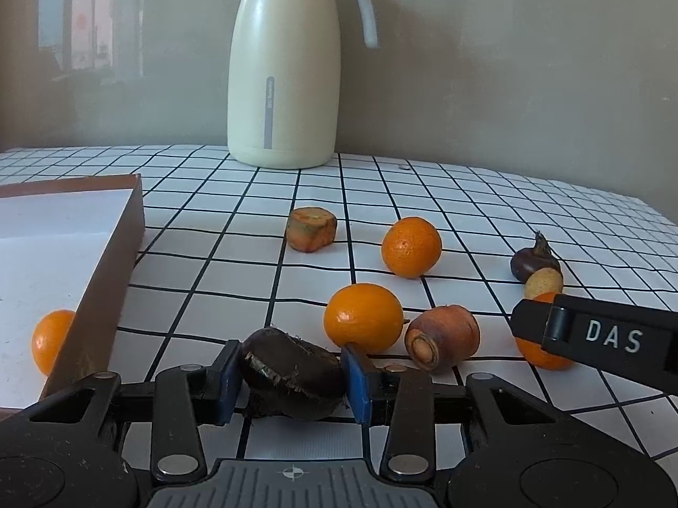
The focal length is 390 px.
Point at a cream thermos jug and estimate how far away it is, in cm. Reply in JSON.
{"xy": [283, 92], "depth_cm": 38.3}
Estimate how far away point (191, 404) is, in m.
0.082
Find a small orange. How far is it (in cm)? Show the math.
Position in the image: (412, 246)
Endpoints: (389, 269), (433, 225)
Size in the image = √((433 − 389)² + (269 − 225)²) = 62 px
Physical size ≈ 3.8 cm
Distance from the camera = focal length × physical size / size in the image = 390 × 3.8 / 62 = 23.9 cm
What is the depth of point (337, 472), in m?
0.059
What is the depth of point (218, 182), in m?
0.383
